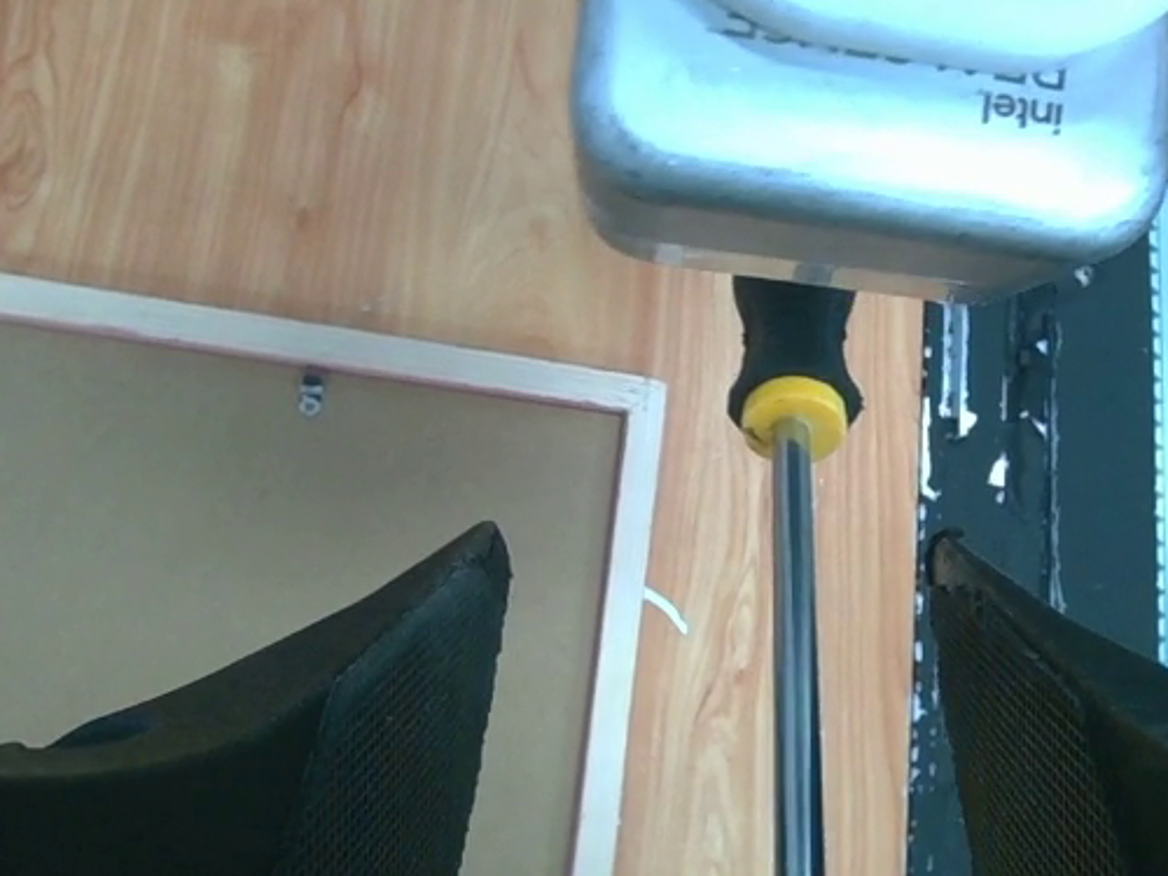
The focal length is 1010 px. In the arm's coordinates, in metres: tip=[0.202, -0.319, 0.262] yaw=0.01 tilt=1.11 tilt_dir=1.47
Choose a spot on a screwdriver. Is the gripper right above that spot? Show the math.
Screwdriver: at (797, 400)
Where the gripper would land: (574, 607)
Offset right in the image: about 0.013 m
Offset up in the image: about 0.023 m
Image right, in the arm's axes = (cos(yaw), sin(yaw)) = (cos(0.01), sin(0.01)) = (1.000, 0.010)
Image up, in the arm's axes = (-sin(yaw), cos(yaw)) = (-0.010, 1.000)
Move = offset right * image right + offset up * image up = 0.013 * (1.000, 0.010) + 0.023 * (-0.010, 1.000) = (0.013, 0.023) m
New position = tip + move = (0.202, -0.319) + (0.013, 0.023) = (0.215, -0.296) m
Distance to move = sqrt(0.013^2 + 0.023^2) = 0.026 m
Lined up (within 0.02 m)? 0.026 >= 0.02, so no
